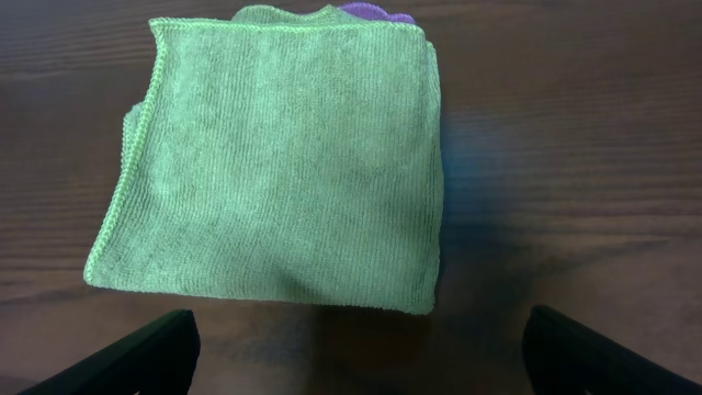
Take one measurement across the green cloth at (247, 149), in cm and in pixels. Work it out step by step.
Real size ≈ 15.1 cm
Opposite edges: (124, 140), (440, 165)
Apparent size = √((440 - 124)² + (165 - 140)²) = 317 px
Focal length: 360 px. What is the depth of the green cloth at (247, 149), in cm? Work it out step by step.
Depth = focal length × real size / apparent size = 360 × 15.1 / 317 = 17.1 cm
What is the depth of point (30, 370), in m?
0.184
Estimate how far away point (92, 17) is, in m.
0.341
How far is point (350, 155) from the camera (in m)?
0.159
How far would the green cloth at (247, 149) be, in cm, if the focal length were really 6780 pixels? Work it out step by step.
Depth = focal length × real size / apparent size = 6780 × 15.1 / 317 = 323.0 cm
